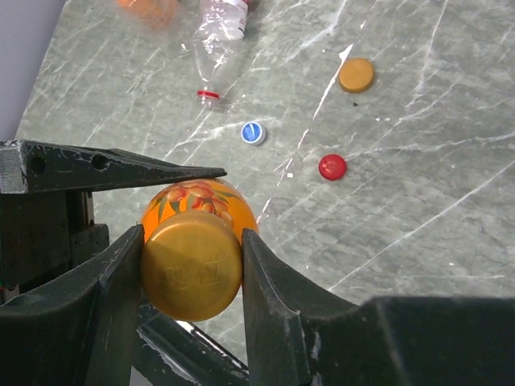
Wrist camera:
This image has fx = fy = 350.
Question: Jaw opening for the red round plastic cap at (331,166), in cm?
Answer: 3.1cm

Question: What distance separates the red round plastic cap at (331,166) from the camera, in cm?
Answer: 42.5cm

